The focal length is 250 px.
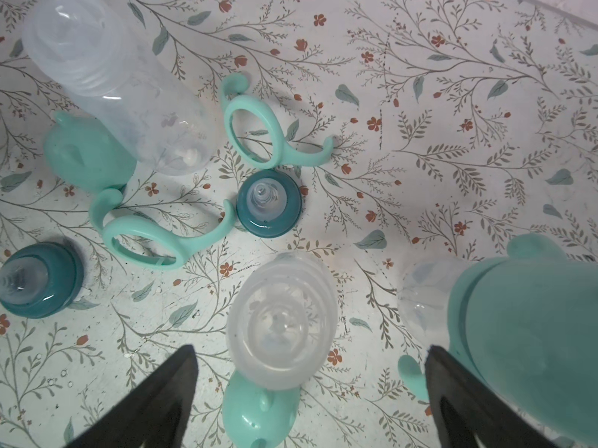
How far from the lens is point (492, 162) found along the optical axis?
274 mm

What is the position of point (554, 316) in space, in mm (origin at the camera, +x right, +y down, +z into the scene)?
(106, 36, 99)

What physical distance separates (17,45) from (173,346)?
0.380m

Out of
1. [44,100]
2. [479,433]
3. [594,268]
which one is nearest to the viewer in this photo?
[479,433]

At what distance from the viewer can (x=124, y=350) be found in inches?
10.09

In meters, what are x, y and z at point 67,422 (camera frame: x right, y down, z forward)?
(-0.214, 0.172, 0.248)

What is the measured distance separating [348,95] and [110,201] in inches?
11.00

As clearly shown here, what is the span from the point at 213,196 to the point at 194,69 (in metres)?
0.146

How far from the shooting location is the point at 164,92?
0.622 feet

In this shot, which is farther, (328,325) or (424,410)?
(424,410)

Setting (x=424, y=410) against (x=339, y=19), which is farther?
(x=339, y=19)

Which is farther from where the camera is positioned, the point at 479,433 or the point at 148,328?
the point at 148,328

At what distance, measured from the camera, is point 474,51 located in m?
0.295

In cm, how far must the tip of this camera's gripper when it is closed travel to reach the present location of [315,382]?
17.9

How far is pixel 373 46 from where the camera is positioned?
0.299 metres

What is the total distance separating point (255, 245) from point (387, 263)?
0.140m

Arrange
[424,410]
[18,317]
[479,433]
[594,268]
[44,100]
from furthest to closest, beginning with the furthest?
1. [44,100]
2. [18,317]
3. [424,410]
4. [594,268]
5. [479,433]

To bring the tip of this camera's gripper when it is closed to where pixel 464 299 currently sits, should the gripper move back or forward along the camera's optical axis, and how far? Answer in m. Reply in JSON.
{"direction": "forward", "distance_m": 0.051}

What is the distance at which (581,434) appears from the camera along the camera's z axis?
0.096 meters

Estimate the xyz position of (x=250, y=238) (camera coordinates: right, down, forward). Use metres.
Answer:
(-0.051, 0.014, 0.269)

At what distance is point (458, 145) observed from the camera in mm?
278

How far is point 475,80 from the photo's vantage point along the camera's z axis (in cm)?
28.9

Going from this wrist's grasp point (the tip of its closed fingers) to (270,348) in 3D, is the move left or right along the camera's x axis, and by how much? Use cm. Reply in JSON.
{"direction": "left", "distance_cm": 1.9}

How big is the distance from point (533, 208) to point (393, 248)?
16.5 cm

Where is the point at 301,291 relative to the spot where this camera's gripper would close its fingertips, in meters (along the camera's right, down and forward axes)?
(-0.004, -0.019, 0.025)

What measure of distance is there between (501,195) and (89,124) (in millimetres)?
429

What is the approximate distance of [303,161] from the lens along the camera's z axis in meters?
0.251
